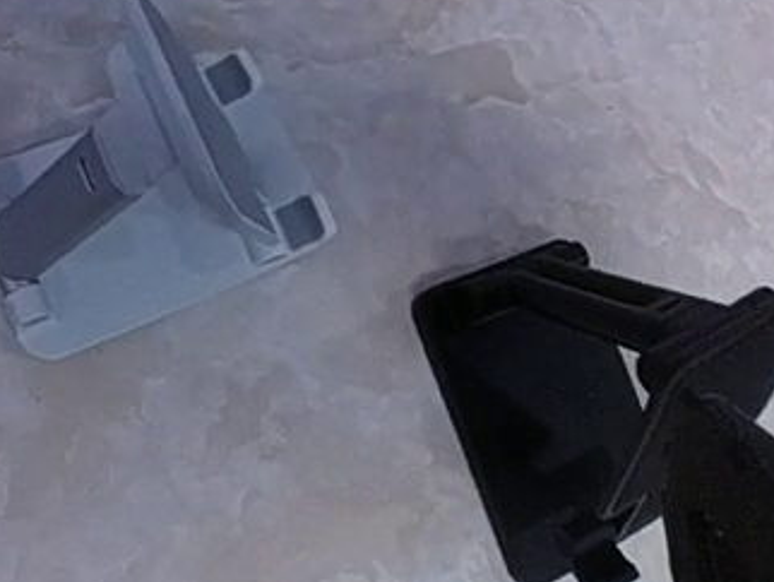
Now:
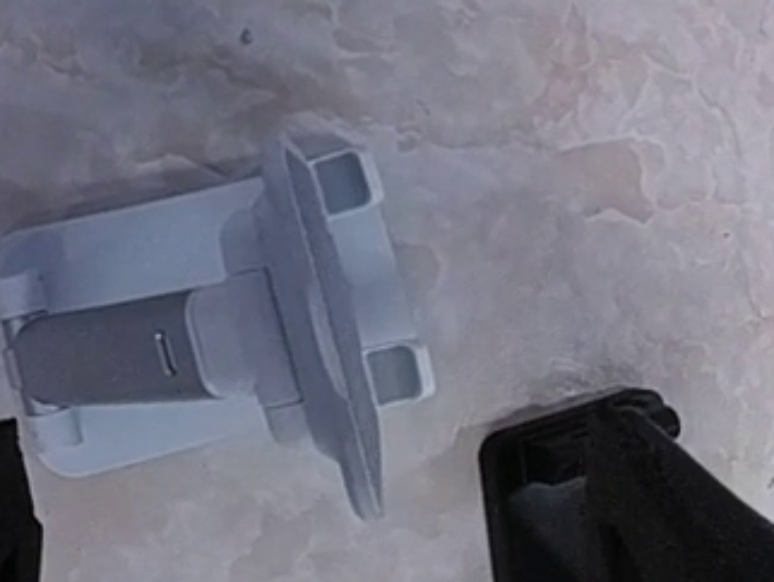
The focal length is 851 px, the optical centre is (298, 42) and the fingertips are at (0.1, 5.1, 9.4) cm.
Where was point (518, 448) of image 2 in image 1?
[444, 300]
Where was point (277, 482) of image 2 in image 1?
[233, 352]
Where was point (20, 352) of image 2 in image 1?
out of view
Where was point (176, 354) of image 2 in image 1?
[93, 170]
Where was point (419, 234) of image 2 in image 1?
[316, 133]
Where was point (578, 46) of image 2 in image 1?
out of view
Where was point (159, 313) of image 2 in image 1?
[77, 148]
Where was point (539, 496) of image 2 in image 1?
[473, 340]
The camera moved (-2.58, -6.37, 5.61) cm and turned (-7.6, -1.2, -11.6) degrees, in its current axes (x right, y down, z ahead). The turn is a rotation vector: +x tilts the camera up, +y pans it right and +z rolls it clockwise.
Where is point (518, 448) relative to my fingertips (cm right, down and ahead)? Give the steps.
In image 1: (444, 300)
Lens distortion: too large to triangulate
Depth ≈ 23.3 cm
Right of the camera ≈ 6.7 cm
Down from the camera ≈ 12.4 cm
From the fingertips = (right, down, depth) - fingertips = (6.7, 12.4, 23.3) - (0.1, 5.1, 9.4) = (6.6, 7.3, 13.9) cm
Is that point where the fingertips would close? no
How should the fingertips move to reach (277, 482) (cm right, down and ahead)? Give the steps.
In image 1: (233, 352)
Lens distortion: too large to triangulate
Depth ≈ 21.6 cm
Right of the camera ≈ -0.6 cm
Down from the camera ≈ 12.3 cm
From the fingertips = (right, down, depth) - fingertips = (-0.6, 12.3, 21.6) - (0.1, 5.1, 9.4) = (-0.7, 7.2, 12.2) cm
Is that point where the fingertips would close? no
